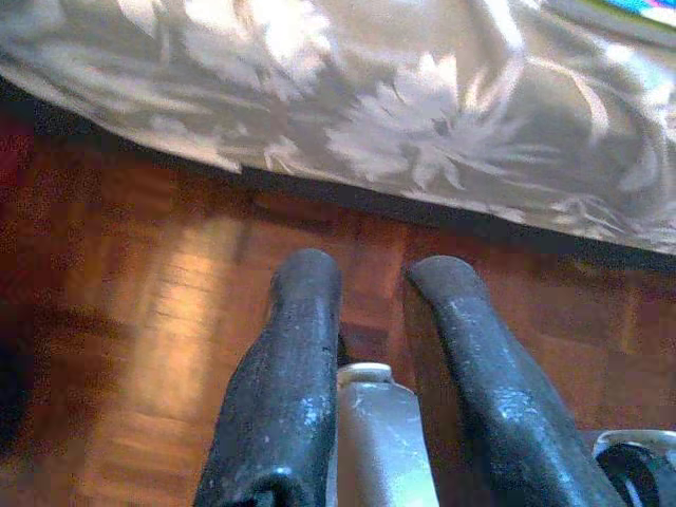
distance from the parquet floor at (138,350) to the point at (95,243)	17.5 centimeters
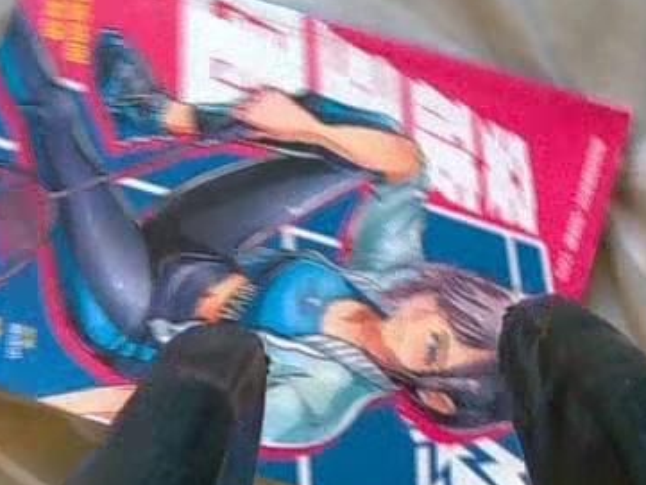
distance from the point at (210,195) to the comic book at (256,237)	2.1 centimeters
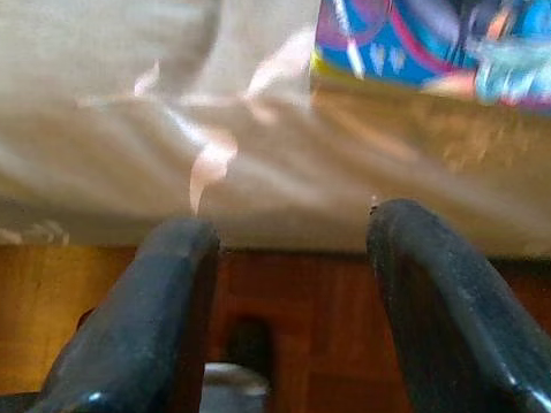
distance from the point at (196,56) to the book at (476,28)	16.1 centimeters
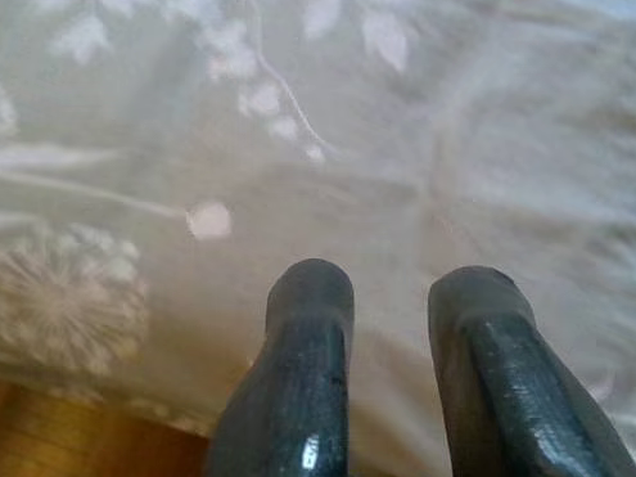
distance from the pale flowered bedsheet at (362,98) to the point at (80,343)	20.2 centimeters
